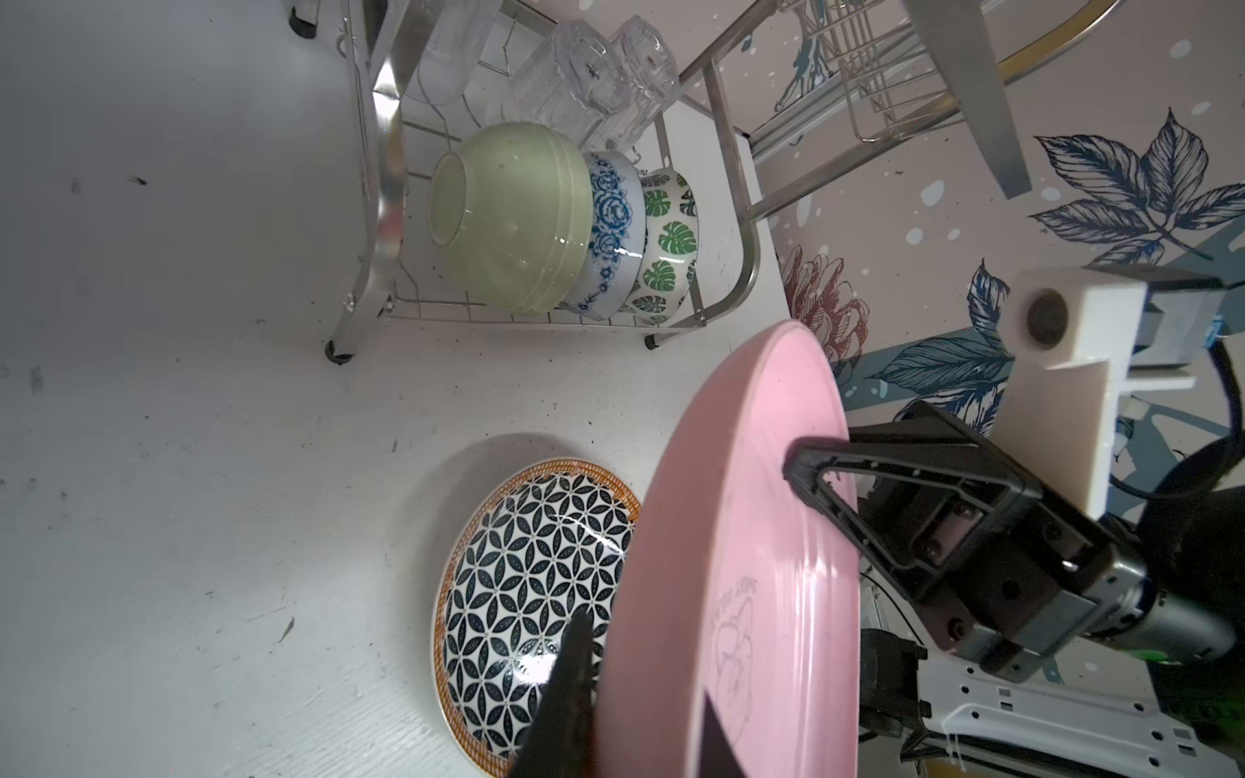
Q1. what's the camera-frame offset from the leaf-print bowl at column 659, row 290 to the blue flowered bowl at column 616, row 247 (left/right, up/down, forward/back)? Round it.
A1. left by 1 inch, then up by 1 inch, then back by 2 inches

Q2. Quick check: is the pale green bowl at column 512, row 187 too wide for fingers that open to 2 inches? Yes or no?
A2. yes

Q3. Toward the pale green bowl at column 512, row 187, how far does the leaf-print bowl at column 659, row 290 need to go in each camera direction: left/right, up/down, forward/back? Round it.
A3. left by 4 inches, then up by 1 inch, then back by 4 inches

